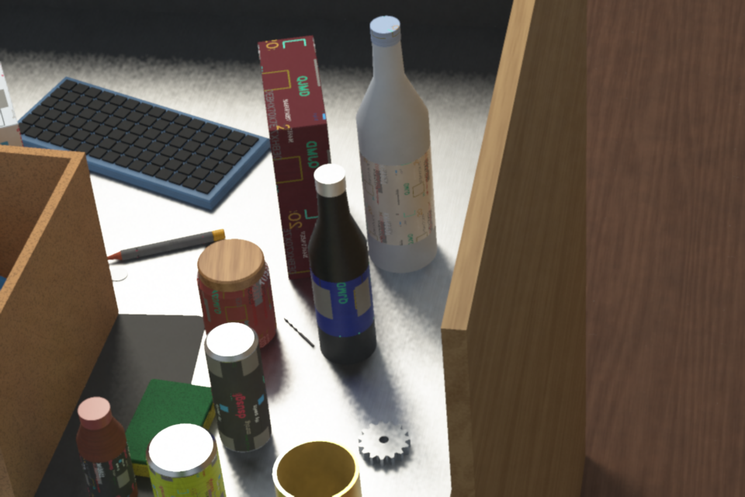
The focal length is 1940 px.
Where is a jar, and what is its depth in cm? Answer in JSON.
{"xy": [236, 287], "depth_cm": 197.5}
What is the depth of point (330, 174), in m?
1.89
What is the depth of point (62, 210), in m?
1.91
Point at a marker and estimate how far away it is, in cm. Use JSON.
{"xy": [168, 245], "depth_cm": 216.5}
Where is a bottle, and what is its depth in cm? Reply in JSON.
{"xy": [104, 451], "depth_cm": 182.7}
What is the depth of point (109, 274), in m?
2.06
